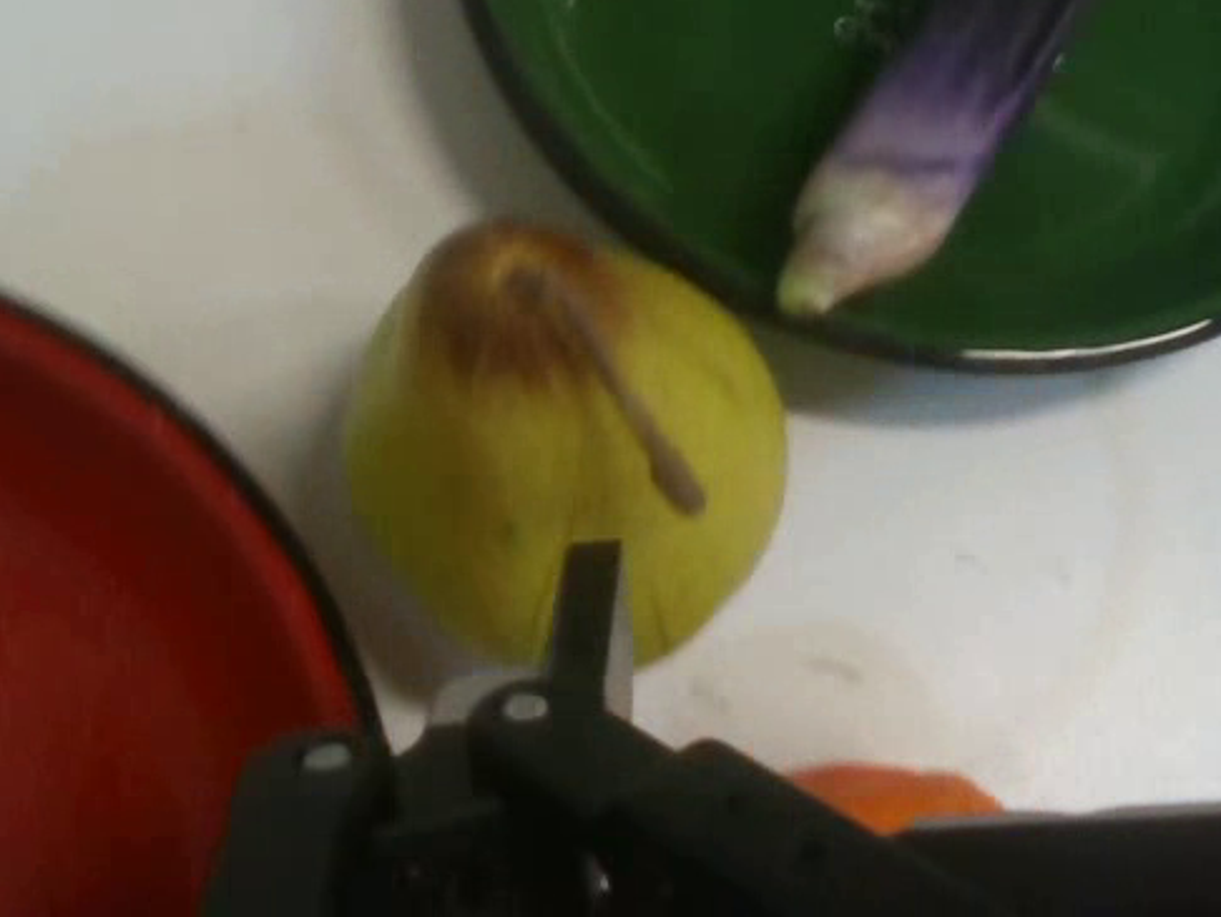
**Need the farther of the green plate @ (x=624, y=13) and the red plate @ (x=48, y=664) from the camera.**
The green plate.

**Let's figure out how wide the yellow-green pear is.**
74 mm.

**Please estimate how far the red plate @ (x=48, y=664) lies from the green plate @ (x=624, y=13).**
177 mm.

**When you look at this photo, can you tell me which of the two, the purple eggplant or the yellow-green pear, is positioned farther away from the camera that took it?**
The purple eggplant.

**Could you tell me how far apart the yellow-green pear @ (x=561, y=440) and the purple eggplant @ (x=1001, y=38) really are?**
142 mm.

